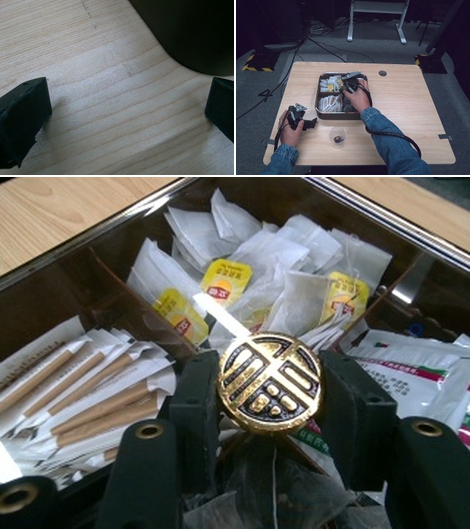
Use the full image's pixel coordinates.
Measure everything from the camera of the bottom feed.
**Given 0.1 m, is the surface at x=338, y=242 nearer the camera than that?**
no

**Given 0.04 m, is the round black-and-gold knob seen at x=269, y=381 nearer the camera than that?**
no

**Given 0.15 m, is the surface at x=337, y=436 nearer the camera than that?**
yes

**Given 0.18 m, is the surface at x=332, y=507 nearer the camera than that?**
yes

**Given 0.06 m, is the surface at x=241, y=469 nearer the camera than that?**
no

**Given 0.09 m, is the surface at x=115, y=368 nearer the camera than that?**
no

**Determine whether the surface at x=50, y=217 is located at a distance greater than 0.6 m from the camera.**
no

**For this image, determine the depth of the surface at x=351, y=198.**
0.180 m

